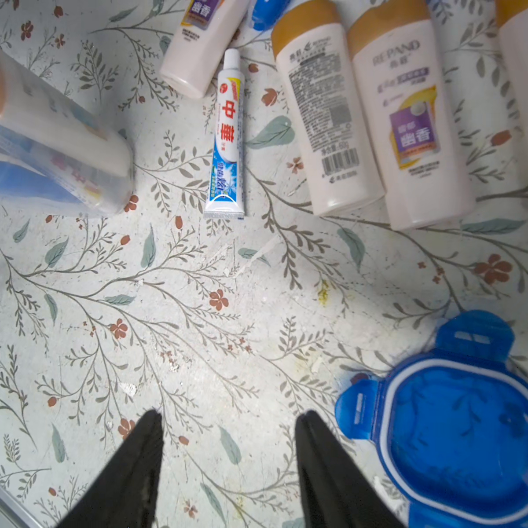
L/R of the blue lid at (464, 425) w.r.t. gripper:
Right.
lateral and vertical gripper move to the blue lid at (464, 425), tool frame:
Right by 0.130 m, down by 0.065 m.
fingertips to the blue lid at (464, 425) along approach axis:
0.048 m.
